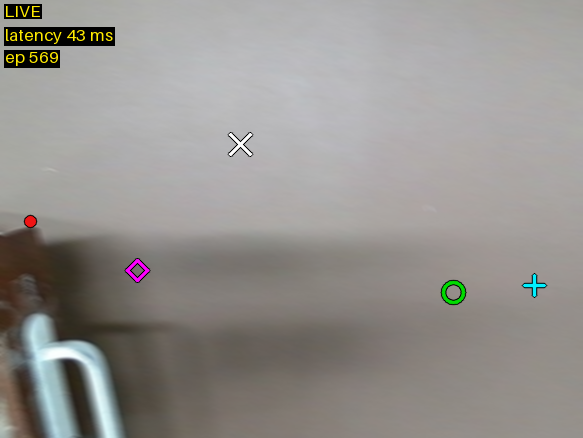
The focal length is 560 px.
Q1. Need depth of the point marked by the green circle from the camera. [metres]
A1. I'd say 0.525 m.

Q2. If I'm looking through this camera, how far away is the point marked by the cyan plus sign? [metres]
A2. Roughly 0.526 m from the viewpoint.

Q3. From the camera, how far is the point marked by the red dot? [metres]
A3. About 0.508 m.

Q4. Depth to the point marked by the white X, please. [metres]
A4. Close to 0.503 m.

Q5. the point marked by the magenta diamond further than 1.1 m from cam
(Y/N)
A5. N

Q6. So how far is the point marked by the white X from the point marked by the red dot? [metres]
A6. Around 0.203 m, point to point.

